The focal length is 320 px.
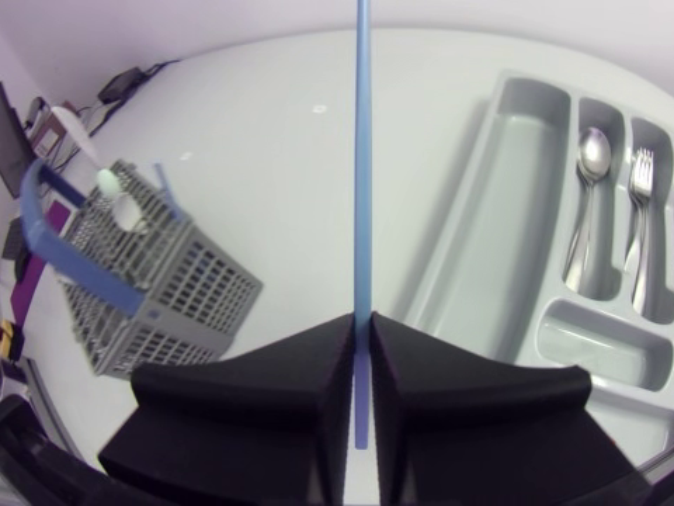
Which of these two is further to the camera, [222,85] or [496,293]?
[222,85]

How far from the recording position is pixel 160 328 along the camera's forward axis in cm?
20.7

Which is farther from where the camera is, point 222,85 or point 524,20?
point 222,85

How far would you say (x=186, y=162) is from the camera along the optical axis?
46.3 centimetres

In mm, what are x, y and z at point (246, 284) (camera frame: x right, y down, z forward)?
(-83, 29, 283)

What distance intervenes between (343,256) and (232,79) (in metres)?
0.497

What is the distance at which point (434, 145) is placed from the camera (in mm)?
328

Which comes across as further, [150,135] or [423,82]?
[150,135]

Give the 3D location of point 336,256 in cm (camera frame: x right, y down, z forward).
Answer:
(-0.1, 0.3, 30.2)

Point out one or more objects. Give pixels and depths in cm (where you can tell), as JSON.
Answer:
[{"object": "fork", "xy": [642, 197]}, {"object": "spoon", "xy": [587, 183], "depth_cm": 24.3}]

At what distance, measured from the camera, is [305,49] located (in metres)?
0.529

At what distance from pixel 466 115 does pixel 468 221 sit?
0.166m

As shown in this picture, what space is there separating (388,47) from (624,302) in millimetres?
502

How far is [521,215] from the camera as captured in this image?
0.259 metres

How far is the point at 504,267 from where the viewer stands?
0.244 m

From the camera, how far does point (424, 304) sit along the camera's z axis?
8.45 inches

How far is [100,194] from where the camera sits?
285mm

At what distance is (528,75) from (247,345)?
1.330 ft
